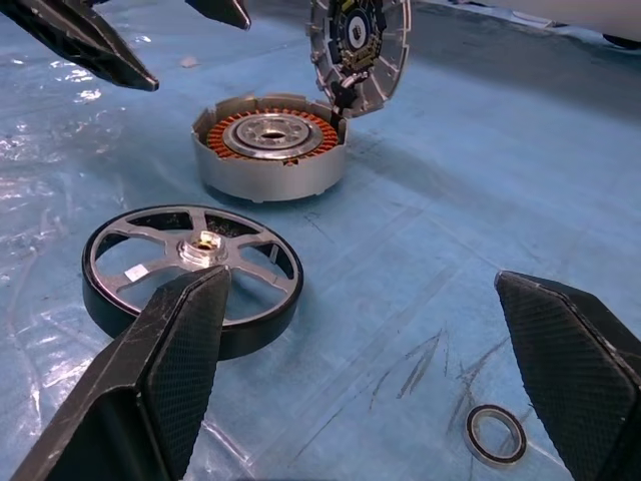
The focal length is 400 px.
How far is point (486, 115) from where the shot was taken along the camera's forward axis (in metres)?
0.330

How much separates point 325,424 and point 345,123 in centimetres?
17.6

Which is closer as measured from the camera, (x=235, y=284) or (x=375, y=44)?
(x=235, y=284)

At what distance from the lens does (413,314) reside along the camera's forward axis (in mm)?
174

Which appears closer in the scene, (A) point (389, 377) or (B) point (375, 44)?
(A) point (389, 377)

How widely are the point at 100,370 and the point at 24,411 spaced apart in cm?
11.3

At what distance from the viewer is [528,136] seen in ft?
0.997

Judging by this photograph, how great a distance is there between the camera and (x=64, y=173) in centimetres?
25.3

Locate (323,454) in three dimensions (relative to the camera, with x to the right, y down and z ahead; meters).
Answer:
(0.003, 0.070, 0.130)

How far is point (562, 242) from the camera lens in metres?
0.214

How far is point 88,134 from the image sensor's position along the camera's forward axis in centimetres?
29.2

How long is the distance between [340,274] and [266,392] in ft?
0.221

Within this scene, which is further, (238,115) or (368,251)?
(238,115)

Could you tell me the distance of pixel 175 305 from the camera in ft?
0.242

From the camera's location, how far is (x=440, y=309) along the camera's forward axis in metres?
0.177

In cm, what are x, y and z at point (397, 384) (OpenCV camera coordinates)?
(3.1, 5.4, 14.9)
